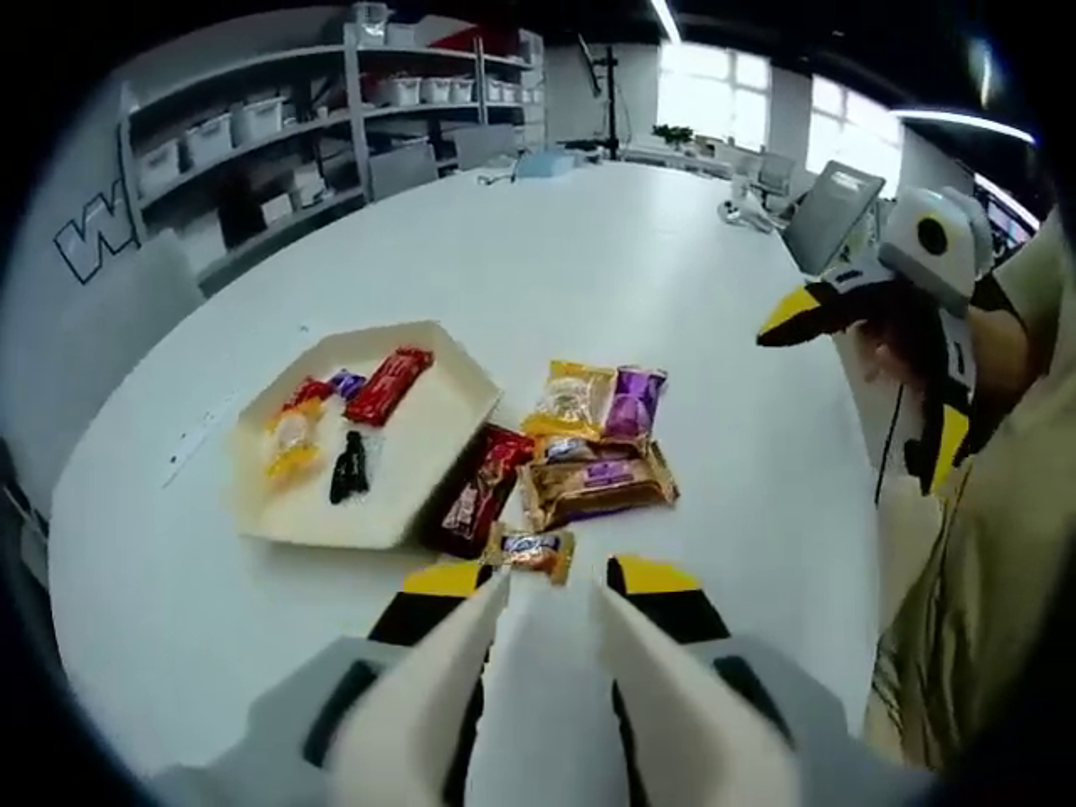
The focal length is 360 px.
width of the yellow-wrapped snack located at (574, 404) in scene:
4.4cm.
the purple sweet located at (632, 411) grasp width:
3.0cm.
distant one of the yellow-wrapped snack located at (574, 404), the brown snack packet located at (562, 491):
The yellow-wrapped snack.
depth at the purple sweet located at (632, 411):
21.8cm.
